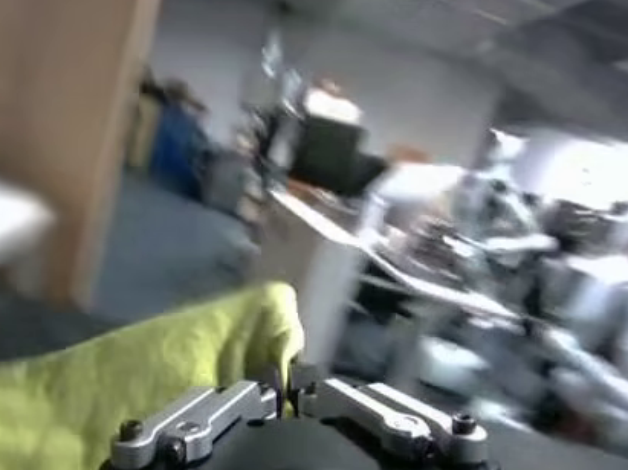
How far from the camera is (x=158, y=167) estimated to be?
23.967 ft

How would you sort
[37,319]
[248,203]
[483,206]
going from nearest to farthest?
[37,319]
[483,206]
[248,203]

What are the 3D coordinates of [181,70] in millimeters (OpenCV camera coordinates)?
(-1903, -2335, 7064)

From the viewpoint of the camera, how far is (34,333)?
510mm

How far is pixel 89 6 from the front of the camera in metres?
1.078

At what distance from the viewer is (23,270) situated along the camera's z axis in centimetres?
108.8

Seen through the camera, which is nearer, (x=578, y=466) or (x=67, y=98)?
(x=578, y=466)

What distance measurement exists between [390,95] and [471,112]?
1051 mm

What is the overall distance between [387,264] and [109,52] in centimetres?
107.9

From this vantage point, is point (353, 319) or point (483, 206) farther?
point (353, 319)

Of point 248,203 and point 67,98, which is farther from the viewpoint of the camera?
point 248,203

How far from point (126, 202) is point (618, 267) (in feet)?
14.139

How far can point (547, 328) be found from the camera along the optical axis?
1741mm

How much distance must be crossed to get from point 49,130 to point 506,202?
236.9 centimetres

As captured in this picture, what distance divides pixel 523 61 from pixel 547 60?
0.269 meters

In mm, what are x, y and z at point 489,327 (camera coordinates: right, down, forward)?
(770, 411, 2293)

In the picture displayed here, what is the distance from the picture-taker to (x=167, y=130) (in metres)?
7.202

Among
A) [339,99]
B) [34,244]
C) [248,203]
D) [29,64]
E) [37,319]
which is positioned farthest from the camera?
[339,99]

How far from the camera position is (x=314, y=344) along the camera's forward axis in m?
1.325

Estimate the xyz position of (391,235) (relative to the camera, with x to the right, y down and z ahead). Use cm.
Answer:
(29.8, 0.5, 200.5)

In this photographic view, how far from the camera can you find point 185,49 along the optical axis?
7006 millimetres

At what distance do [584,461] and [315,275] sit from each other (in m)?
0.709

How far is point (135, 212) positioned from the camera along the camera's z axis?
4696 millimetres
